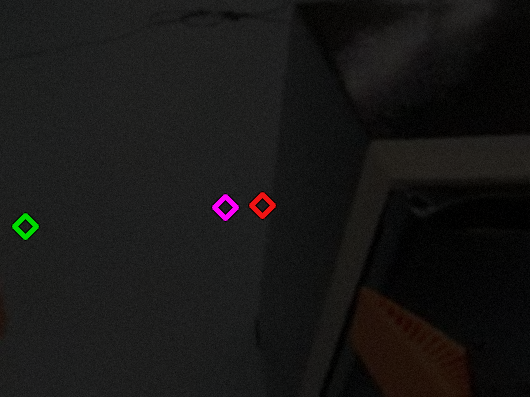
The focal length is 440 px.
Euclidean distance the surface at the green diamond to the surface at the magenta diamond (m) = 0.67
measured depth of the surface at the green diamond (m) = 1.33
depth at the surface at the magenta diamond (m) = 1.48
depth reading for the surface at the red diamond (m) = 1.50
